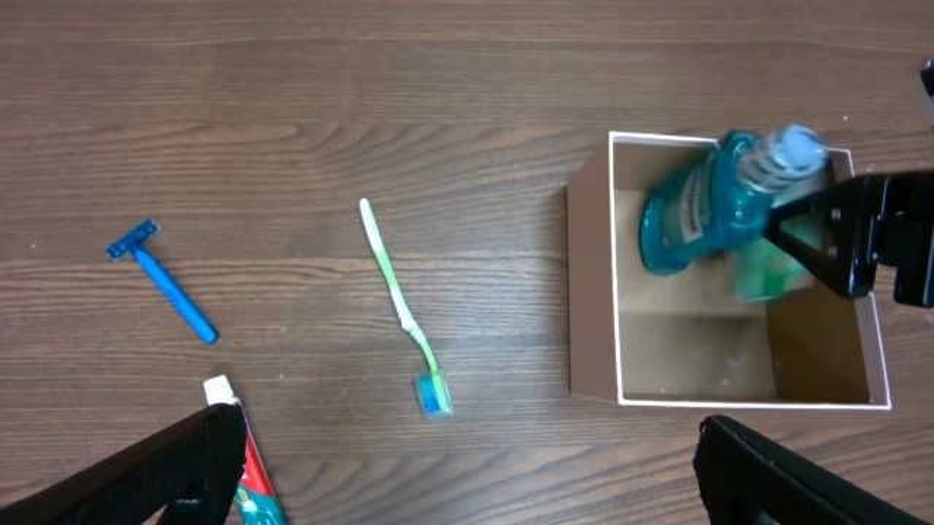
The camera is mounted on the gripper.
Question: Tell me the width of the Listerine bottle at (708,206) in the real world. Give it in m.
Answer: 0.061 meters

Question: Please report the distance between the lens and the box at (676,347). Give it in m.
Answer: 0.406 meters

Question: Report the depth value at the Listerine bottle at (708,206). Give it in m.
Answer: 0.313 meters

